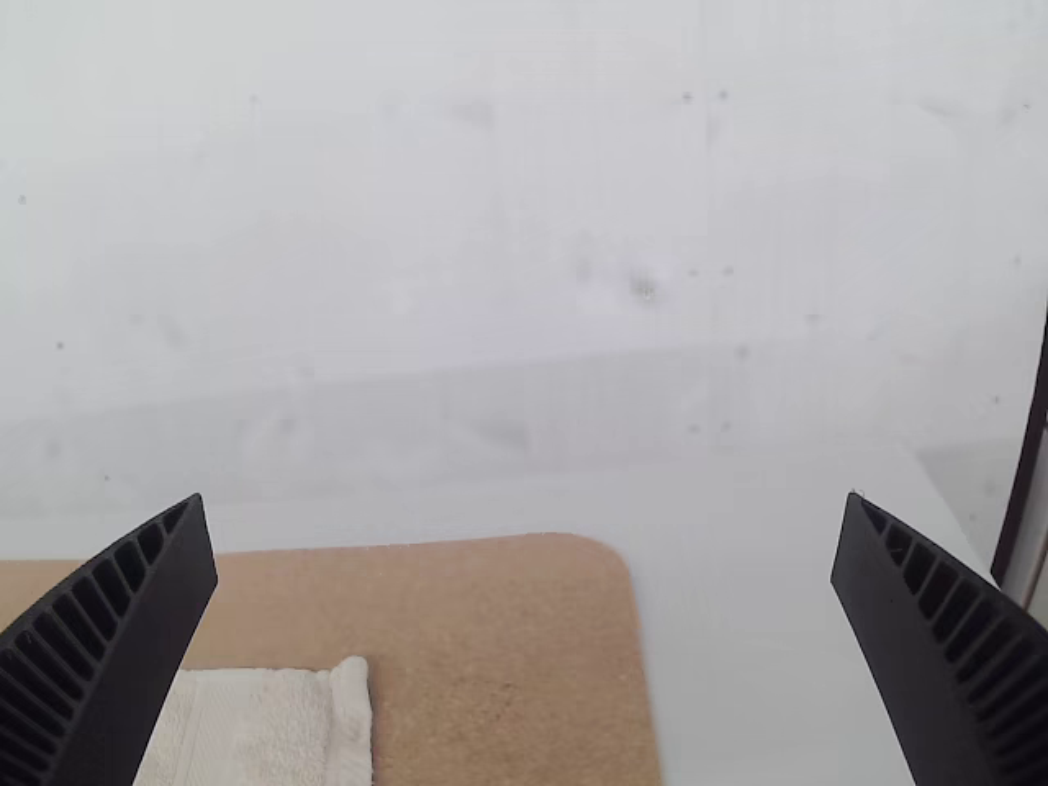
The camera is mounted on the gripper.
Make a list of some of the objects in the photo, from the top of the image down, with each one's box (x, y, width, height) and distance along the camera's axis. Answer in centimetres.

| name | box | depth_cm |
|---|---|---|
| brown board | [0, 534, 660, 252] | 38.4 |
| white towel | [136, 657, 236, 129] | 35.3 |

